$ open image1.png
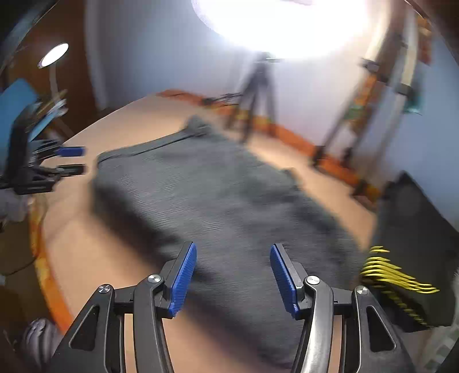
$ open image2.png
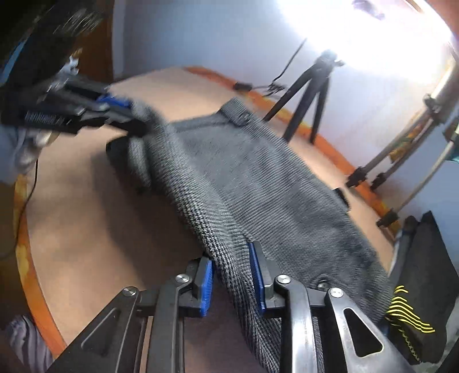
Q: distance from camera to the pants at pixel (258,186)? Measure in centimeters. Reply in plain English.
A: Depth: 22.2 cm.
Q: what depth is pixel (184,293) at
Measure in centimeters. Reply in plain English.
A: About 7.1 cm.
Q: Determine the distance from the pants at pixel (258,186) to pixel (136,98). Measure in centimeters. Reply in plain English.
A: 35.1 cm
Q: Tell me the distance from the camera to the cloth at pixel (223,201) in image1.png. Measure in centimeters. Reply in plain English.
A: Around 25.3 cm.
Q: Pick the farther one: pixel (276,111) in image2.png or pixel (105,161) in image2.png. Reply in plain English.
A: Pixel (276,111) in image2.png is more distant.
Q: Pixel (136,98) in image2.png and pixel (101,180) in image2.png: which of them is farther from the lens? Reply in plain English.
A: Pixel (136,98) in image2.png is more distant.
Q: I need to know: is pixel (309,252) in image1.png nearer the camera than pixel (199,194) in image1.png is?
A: yes
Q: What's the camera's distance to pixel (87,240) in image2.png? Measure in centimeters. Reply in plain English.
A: 15.6 cm.
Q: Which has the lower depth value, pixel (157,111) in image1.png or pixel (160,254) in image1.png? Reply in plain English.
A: Pixel (160,254) in image1.png, it seems.
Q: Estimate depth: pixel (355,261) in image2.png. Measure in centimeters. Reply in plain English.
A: Pixel (355,261) in image2.png sits about 17.3 cm away.
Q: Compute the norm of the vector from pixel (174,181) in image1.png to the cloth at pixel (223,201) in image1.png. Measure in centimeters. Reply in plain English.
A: Around 8.5 cm.
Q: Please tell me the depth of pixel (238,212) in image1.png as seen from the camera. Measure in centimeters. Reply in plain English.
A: Approximately 24.6 cm.
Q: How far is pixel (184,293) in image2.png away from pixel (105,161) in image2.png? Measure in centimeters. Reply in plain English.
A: Around 24.3 cm.
